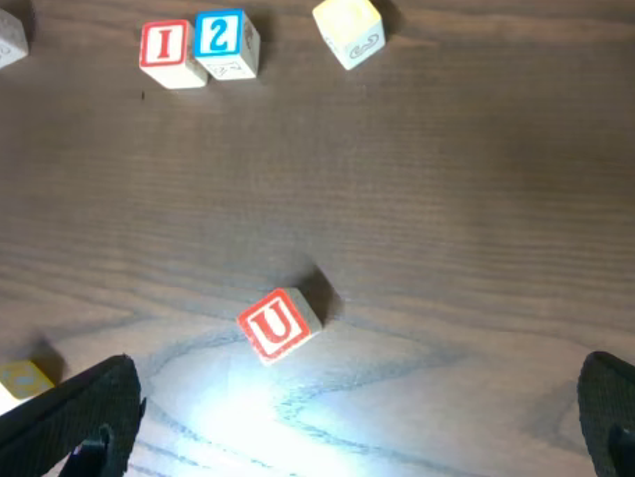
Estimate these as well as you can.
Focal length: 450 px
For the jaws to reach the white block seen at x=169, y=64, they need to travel 11.1 cm to the left, 4.6 cm up and 21.2 cm forward.
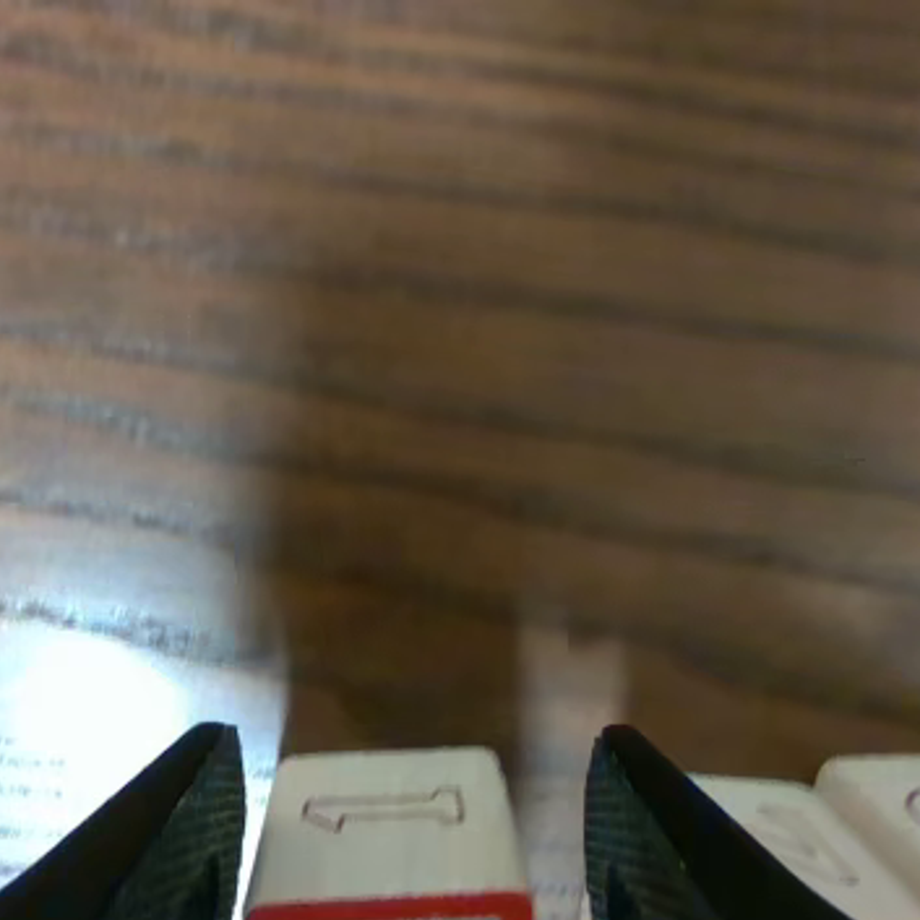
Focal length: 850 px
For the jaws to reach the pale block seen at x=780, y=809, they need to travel 4.9 cm to the right, 1.4 cm down and 0.7 cm forward.
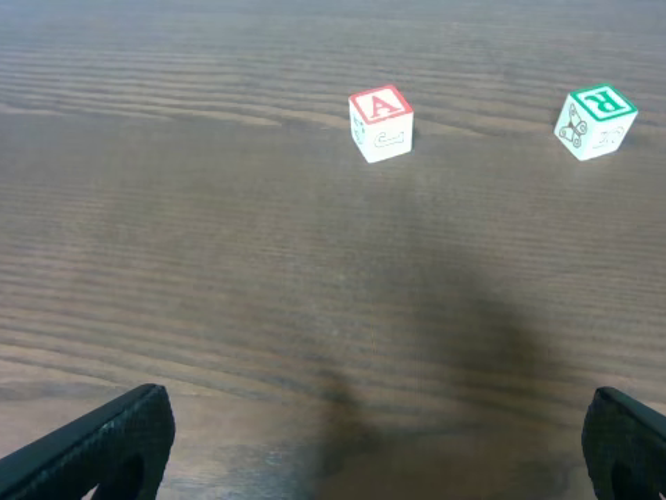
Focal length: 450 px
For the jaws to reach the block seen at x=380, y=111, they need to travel 0.4 cm to the right, 3.0 cm up and 19.7 cm forward.
